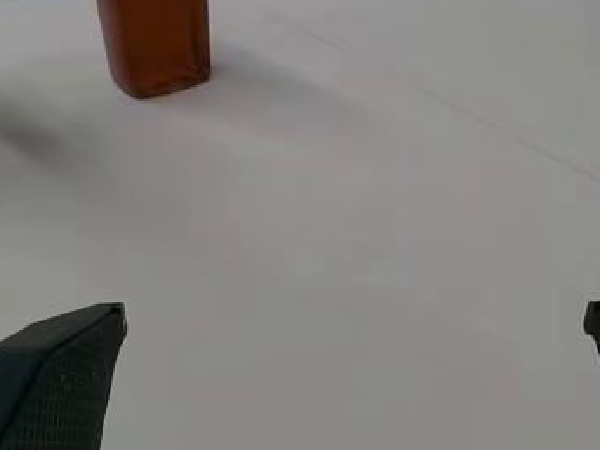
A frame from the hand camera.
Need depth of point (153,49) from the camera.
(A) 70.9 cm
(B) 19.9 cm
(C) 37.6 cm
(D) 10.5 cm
(C) 37.6 cm
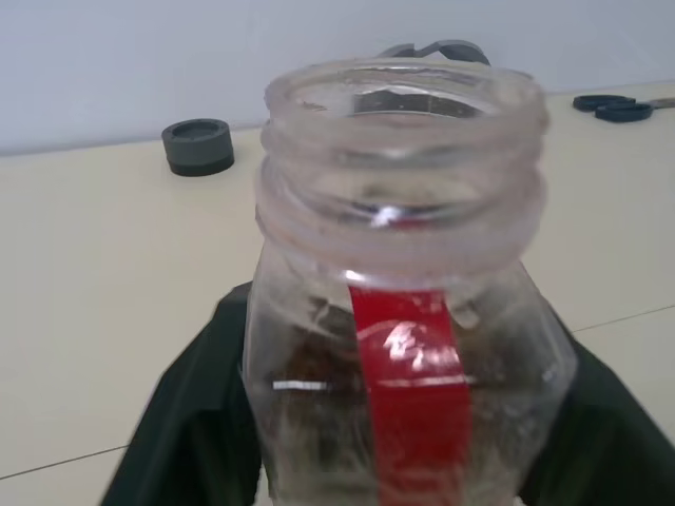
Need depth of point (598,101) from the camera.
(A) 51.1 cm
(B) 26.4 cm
(A) 51.1 cm
